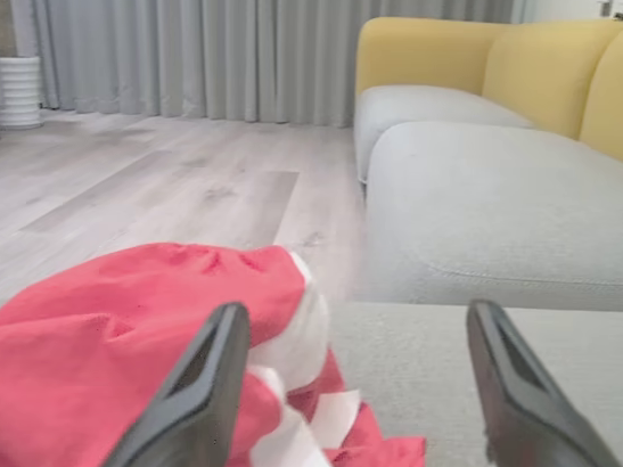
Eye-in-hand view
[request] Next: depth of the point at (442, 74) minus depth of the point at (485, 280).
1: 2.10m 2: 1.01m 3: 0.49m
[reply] 1
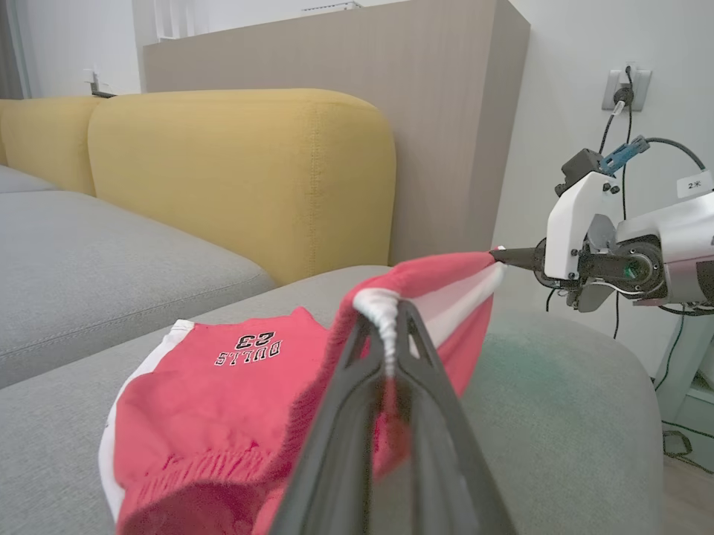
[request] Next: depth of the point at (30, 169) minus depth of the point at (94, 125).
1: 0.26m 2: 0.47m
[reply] 2
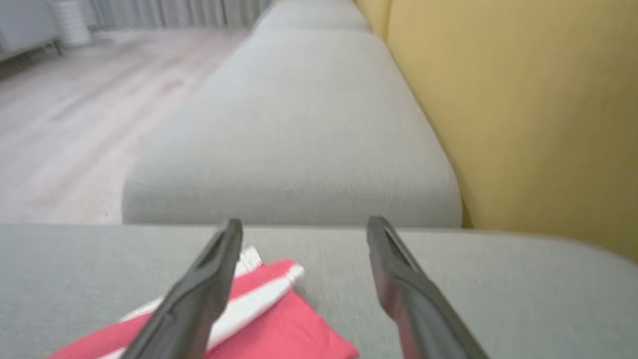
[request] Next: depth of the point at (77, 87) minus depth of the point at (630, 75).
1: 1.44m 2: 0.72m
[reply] 1
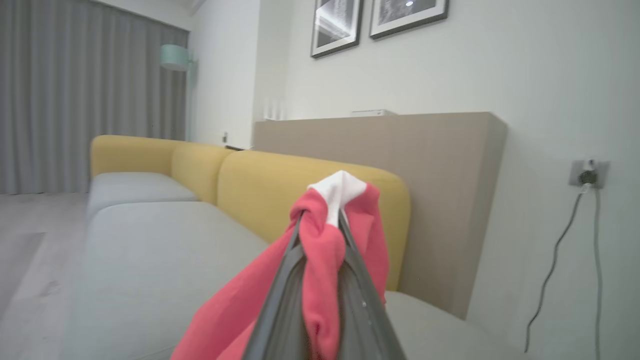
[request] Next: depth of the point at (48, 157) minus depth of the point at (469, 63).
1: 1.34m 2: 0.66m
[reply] 1
